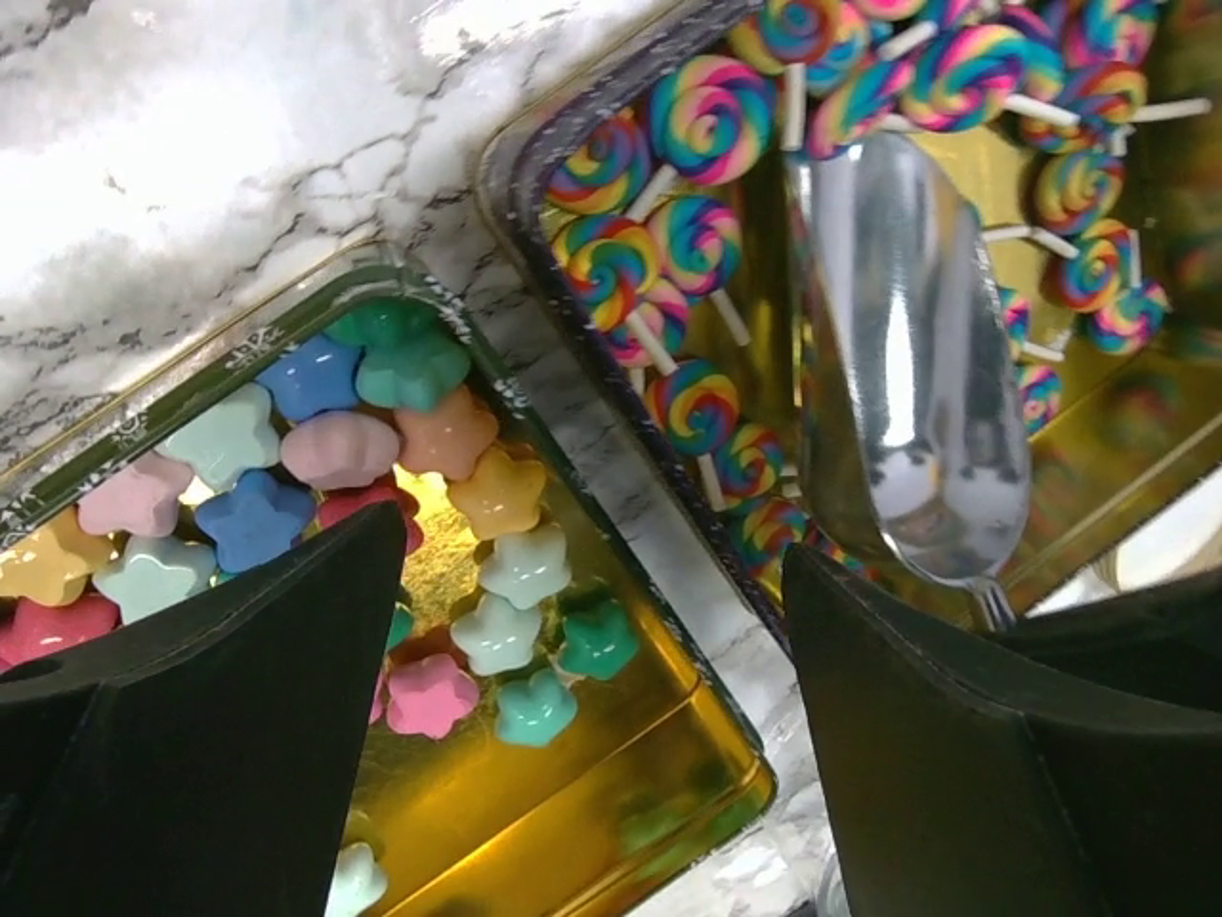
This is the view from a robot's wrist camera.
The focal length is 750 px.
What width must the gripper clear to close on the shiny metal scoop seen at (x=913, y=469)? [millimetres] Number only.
48
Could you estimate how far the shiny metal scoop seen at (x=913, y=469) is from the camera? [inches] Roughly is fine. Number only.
6
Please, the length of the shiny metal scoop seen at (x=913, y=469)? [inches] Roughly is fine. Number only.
4
